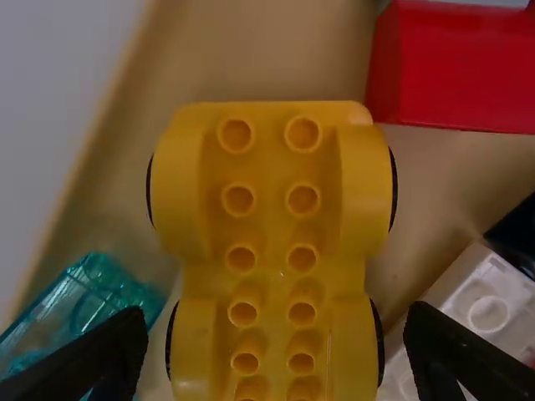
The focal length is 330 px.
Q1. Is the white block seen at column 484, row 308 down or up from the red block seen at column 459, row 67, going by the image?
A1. Down

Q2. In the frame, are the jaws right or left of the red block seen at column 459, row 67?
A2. Left

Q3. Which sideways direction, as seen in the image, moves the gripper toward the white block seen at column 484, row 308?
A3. Right

